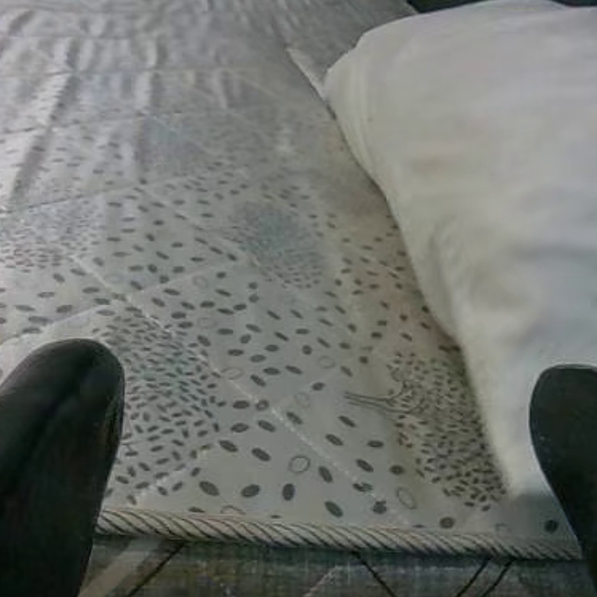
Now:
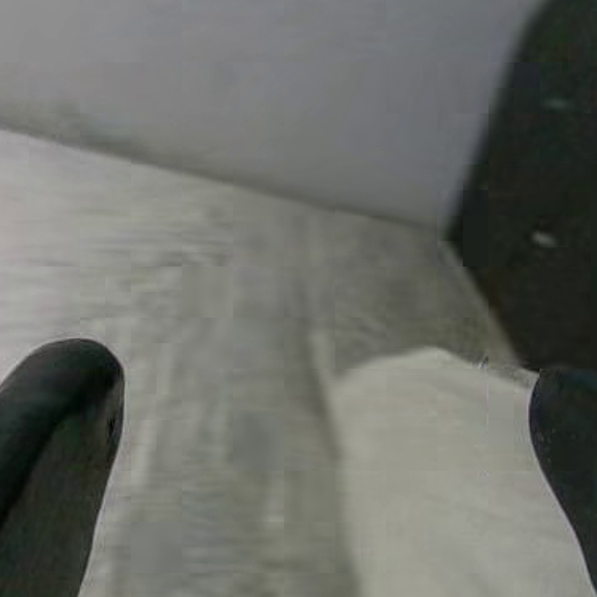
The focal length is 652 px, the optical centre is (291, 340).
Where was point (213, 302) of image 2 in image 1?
[184, 15]
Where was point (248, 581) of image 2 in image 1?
[270, 176]
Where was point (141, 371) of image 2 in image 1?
[126, 47]
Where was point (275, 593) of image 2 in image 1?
[300, 186]
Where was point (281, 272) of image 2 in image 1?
[248, 7]
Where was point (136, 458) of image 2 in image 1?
[137, 95]
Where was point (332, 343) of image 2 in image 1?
[312, 54]
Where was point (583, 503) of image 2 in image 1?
on the gripper
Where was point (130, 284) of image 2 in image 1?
out of view
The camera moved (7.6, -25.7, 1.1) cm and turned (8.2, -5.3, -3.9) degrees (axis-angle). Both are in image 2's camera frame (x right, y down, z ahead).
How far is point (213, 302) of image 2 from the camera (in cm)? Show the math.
In image 1: (184, 15)
Lens distortion: small
Corrected for the turn = (184, 15) rotated by (-8.2, 5.3, 3.9) degrees = (267, 123)
Shift in y = 123 - 302 = -179 px
Pixels from centre = 123 - 340 = -217 px
Depth = (focal length × move down - pixels from centre × move ahead) / shift = (652 × (-25.7) - (-217) × 1.1) / (-179) = (-16756.4 - (-238.7)) / (-179) = -16517.7 / (-179) = 92.3 cm
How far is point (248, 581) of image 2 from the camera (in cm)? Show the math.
In image 1: (270, 176)
Lens distortion: small
Corrected for the turn = (270, 176) rotated by (-8.2, 5.3, 3.9) degrees = (338, 273)
Shift in y = 273 - 581 = -308 px
Pixels from centre = 273 - 340 = -67 px
Depth = (focal length × move down - pixels from centre × move ahead) / shift = (652 × (-25.7) - (-67) × 1.1) / (-308) = (-16756.4 - (-73.7)) / (-308) = -16682.7 / (-308) = 54.2 cm
